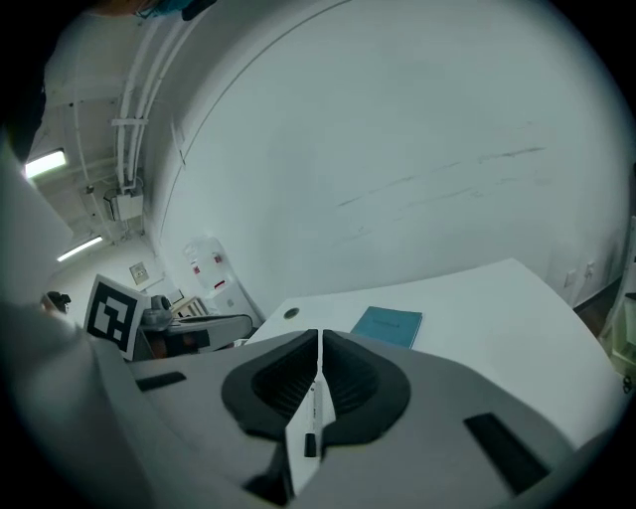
Input: In this picture, how far from the camera is pixel (322, 224)?
Output: 71.4 cm
Input: Which would the camera see as farther away: pixel (429, 323) or pixel (333, 309)?
Output: pixel (333, 309)
Input: Determine whether pixel (289, 351) or pixel (318, 196) is closer to the camera.
Output: pixel (289, 351)
Input: Which of pixel (324, 218) and pixel (193, 285) is the camera farther from?
Output: pixel (193, 285)
Input: Let me check the distance from pixel (289, 351) to pixel (322, 224).
Output: 67.3 cm
